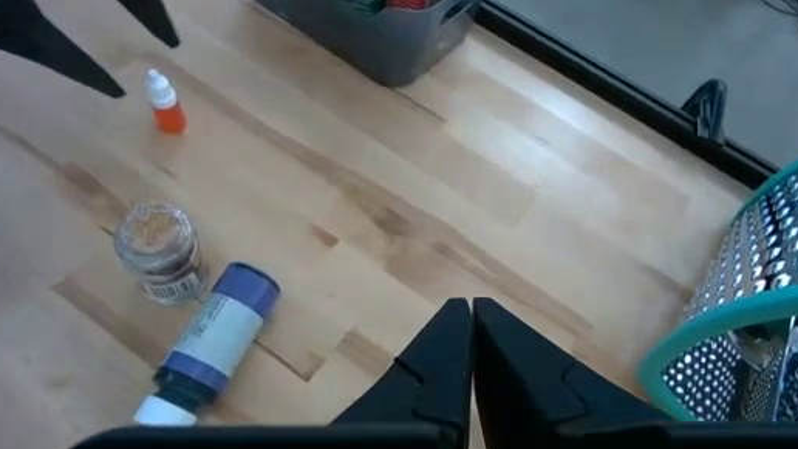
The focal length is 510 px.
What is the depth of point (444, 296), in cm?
34.2
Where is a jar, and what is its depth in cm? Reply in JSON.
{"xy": [155, 240], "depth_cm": 26.1}
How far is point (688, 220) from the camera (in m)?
0.417
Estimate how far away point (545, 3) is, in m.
2.009
